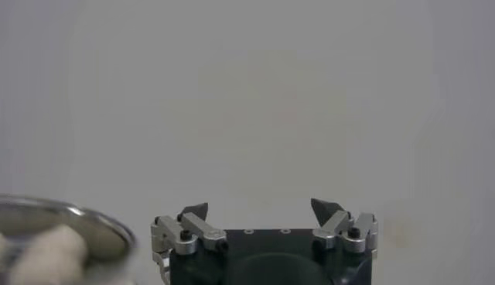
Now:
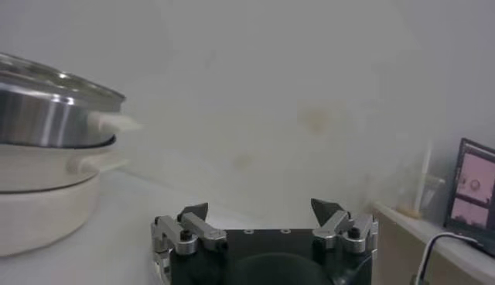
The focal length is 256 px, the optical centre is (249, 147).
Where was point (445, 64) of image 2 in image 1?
out of view
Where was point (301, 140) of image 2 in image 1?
[382, 264]
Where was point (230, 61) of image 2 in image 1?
[276, 167]
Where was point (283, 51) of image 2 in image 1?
[340, 149]
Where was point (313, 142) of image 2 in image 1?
[402, 267]
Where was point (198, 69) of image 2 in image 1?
[240, 179]
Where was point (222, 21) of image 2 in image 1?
[263, 124]
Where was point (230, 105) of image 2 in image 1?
[281, 220]
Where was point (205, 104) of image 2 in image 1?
[250, 221]
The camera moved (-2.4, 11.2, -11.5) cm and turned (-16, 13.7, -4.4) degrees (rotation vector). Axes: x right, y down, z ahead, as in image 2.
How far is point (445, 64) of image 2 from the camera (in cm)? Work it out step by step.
In image 1: out of view, so can't triangulate
Depth by eye ≈ 72.2 cm
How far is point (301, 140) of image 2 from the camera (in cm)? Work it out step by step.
In image 1: (382, 264)
Lens distortion: small
Corrected for the turn = (382, 264) rotated by (16, -13.7, 4.4) degrees = (299, 186)
Shift in y = 186 − 140 = 46 px
Pixels from centre = 186 − 147 = 39 px
Depth = (focal length × move down − pixels from centre × move ahead) / shift = (256 × 11.2 − 39 × (-11.5)) / 46 = (2867.2 − (-448.5)) / 46 = 3315.7 / 46 = 72.1 cm
